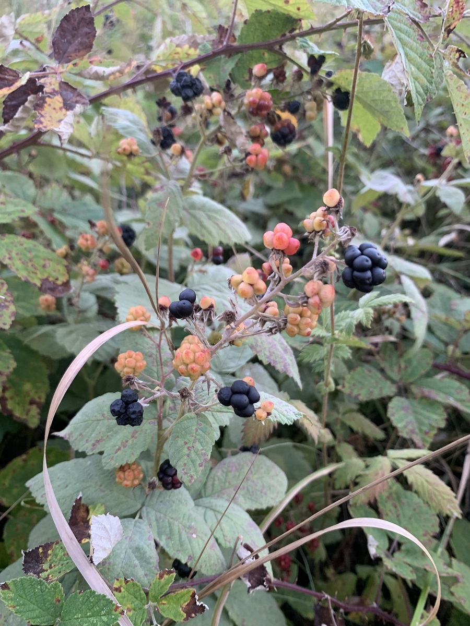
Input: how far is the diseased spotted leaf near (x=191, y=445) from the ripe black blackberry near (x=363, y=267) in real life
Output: 7.8cm.
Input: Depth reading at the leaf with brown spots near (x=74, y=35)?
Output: 23.5cm.
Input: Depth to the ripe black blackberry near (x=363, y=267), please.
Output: 15.5cm.
